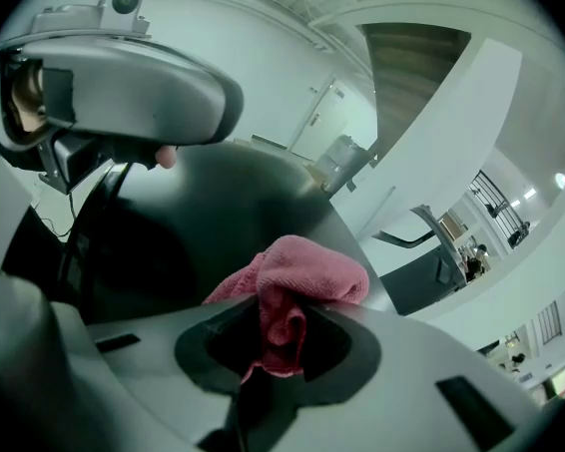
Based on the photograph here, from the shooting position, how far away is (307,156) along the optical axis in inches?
148.11

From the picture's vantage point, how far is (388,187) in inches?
38.16

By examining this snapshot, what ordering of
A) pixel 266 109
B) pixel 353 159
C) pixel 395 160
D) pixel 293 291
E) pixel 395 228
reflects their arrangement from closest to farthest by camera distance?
pixel 293 291 < pixel 395 160 < pixel 395 228 < pixel 353 159 < pixel 266 109

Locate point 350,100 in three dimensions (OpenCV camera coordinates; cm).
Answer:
(160.4, -287.5, 269.0)

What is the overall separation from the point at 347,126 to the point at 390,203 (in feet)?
10.788

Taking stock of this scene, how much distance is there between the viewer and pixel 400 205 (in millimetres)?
1100

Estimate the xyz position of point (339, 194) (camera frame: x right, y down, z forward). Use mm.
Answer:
(763, -420, 1914)

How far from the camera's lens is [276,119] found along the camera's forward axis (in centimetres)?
280.0

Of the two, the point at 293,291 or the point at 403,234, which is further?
the point at 403,234

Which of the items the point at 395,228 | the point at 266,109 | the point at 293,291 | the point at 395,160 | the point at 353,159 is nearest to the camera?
the point at 293,291

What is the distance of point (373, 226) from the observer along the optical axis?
1.211m

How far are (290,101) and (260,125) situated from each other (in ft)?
2.696

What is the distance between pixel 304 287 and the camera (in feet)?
0.288

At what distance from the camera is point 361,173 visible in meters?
1.670

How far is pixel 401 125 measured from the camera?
1595 mm

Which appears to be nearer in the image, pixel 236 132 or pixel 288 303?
pixel 288 303

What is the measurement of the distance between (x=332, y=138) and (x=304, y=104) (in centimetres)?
119.6

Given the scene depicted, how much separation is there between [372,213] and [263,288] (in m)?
1.280

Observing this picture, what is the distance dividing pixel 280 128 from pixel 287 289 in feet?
11.939

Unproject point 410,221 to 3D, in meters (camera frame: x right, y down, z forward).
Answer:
(0.939, -0.028, 0.923)

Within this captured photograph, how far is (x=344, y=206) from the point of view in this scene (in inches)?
44.33

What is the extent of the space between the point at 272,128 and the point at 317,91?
127.4cm

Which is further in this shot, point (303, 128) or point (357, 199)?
point (303, 128)
